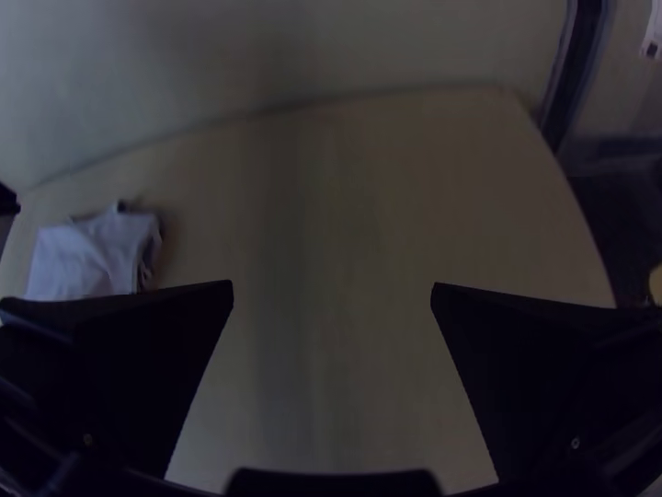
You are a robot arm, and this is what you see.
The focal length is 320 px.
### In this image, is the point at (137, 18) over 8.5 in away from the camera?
yes

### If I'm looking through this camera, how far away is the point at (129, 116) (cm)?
46 cm

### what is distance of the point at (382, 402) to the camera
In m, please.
0.26 m

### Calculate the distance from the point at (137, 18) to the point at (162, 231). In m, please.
0.32 m

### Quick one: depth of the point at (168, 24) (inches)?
13 in

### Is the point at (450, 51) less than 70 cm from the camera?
yes

